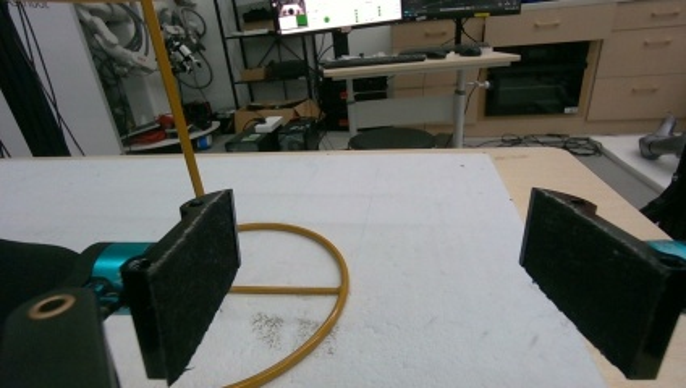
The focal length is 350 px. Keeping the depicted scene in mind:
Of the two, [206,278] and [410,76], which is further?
[410,76]

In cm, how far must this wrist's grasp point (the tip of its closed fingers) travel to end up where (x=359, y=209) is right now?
20.4

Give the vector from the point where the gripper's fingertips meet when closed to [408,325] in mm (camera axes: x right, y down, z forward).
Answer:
(27, 65, 78)

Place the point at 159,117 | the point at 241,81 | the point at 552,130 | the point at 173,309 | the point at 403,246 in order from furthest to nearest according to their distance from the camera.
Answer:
1. the point at 241,81
2. the point at 159,117
3. the point at 552,130
4. the point at 403,246
5. the point at 173,309

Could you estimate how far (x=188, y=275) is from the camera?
2.90 inches

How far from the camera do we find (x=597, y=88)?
2.314 metres

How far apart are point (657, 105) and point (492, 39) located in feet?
3.814

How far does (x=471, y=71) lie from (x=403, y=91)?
48.0 centimetres

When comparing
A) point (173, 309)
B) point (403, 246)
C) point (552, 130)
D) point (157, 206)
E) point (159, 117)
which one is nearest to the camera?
point (173, 309)

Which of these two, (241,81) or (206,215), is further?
(241,81)

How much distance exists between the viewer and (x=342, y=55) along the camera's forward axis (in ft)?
6.097

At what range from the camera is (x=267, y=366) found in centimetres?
17.4

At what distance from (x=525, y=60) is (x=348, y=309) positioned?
8.827ft

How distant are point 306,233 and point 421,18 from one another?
5.863 ft

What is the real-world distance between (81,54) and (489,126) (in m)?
2.609

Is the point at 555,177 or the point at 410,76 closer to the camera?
the point at 555,177

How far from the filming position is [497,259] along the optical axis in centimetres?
23.4

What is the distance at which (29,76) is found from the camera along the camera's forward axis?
3.805 feet

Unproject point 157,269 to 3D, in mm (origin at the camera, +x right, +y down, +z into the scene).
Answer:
(-33, 14, 63)

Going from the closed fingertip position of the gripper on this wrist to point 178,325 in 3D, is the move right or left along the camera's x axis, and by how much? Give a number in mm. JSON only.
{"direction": "left", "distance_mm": 41}

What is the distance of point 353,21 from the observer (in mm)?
1697

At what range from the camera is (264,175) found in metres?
0.415

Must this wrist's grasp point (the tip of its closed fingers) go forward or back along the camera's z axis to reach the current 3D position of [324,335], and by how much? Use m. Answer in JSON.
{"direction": "forward", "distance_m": 0.075}

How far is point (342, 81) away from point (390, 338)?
2.868 m

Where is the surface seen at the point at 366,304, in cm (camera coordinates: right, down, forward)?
(1.4, 6.6, 20.7)

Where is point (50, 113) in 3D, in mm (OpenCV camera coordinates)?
(-1013, -276, 1211)

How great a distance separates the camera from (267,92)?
131.82 inches
